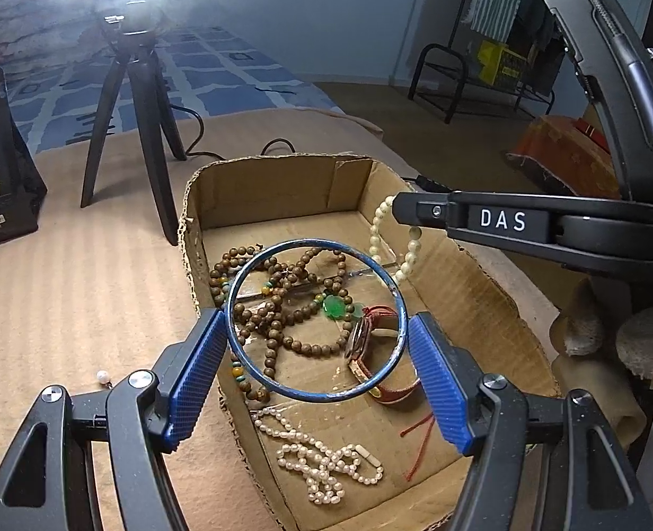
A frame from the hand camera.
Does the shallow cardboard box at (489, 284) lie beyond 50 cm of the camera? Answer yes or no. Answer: No.
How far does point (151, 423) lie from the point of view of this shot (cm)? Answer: Approximately 6.5 cm.
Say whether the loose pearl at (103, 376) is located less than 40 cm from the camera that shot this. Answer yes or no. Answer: Yes.
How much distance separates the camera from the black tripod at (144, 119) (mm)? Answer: Approximately 207 mm.
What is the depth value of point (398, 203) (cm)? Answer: Approximately 18.2 cm.
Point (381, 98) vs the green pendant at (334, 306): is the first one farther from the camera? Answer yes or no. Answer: Yes.
